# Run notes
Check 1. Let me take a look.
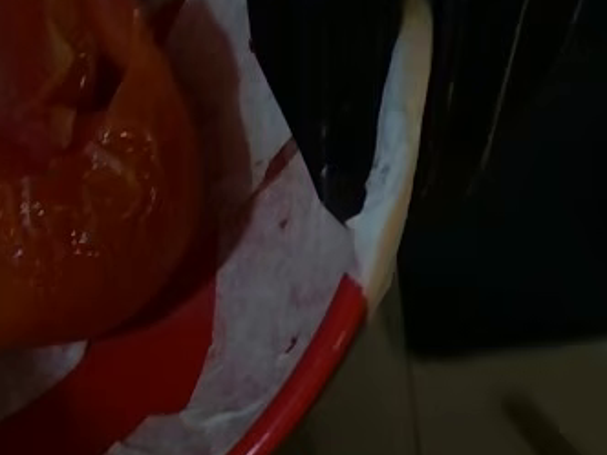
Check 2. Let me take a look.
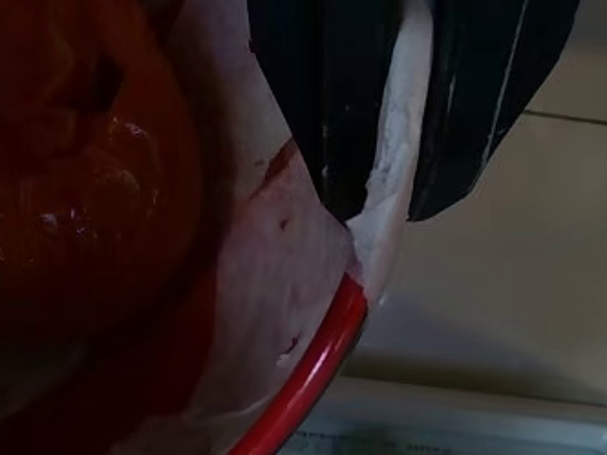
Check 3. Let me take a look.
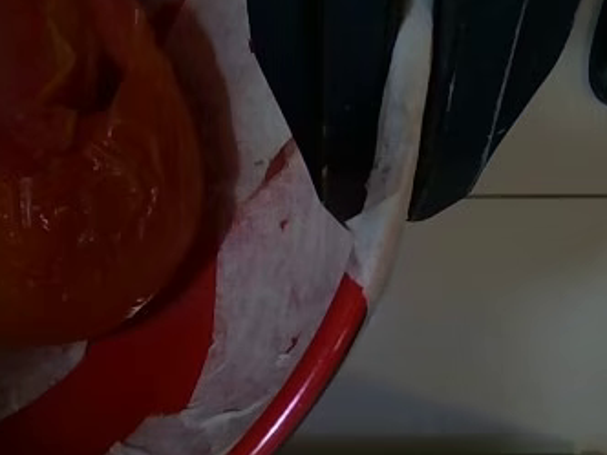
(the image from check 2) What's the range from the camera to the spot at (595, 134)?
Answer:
25.3 inches
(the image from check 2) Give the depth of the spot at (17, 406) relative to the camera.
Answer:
8.1 inches
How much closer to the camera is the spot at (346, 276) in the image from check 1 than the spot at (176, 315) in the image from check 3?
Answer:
4.4 inches
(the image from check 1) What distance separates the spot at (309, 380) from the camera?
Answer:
3.5 inches
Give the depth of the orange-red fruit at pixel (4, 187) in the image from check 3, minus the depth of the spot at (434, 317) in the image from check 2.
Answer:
-19.0 inches
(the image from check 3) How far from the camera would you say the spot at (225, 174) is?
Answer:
7.7 inches
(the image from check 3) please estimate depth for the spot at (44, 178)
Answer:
7.1 inches
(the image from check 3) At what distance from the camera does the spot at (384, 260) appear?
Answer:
3.3 inches
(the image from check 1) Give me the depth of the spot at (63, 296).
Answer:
5.9 inches
